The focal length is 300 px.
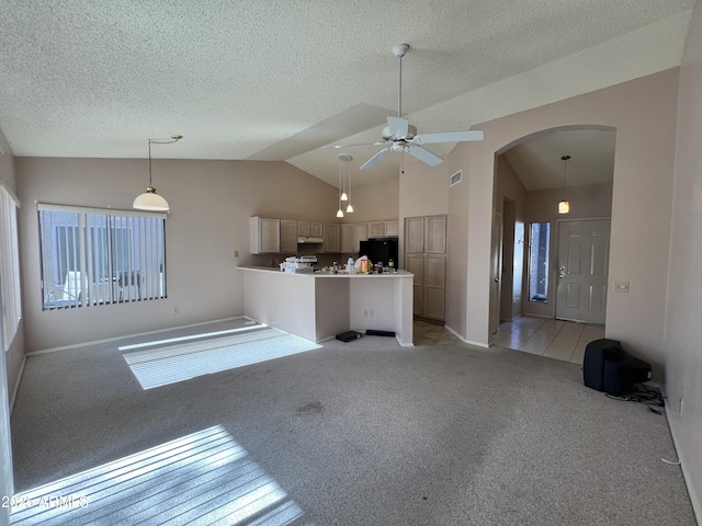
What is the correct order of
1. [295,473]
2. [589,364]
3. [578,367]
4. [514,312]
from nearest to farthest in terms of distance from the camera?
[295,473], [589,364], [578,367], [514,312]

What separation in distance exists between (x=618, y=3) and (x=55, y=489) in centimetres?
501

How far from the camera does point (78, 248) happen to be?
4363 mm

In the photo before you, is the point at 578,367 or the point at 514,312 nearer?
the point at 578,367

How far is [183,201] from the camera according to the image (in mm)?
5449

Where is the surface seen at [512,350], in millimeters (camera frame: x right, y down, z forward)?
(2266, 1222, 4254)

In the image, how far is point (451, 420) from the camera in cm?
249

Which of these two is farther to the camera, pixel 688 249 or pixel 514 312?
pixel 514 312

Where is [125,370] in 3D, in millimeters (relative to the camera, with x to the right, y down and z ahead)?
(-2643, 1267, 3561)

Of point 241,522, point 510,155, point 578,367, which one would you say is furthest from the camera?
point 510,155

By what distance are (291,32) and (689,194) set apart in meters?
3.29

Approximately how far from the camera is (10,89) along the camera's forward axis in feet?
7.47

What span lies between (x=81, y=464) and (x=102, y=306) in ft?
11.1

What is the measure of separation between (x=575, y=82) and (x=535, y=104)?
44 centimetres

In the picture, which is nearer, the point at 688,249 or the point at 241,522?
the point at 241,522

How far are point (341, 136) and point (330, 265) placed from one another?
378 centimetres

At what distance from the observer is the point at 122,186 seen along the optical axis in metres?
4.76

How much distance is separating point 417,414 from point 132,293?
4.82 meters

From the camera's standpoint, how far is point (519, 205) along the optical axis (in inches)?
239

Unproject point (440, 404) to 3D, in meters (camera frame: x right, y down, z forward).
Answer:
(0.81, 1.28, 2.74)

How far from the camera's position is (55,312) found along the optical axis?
4.27 m

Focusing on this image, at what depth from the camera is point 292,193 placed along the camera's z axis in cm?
704

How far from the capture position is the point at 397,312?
467 centimetres
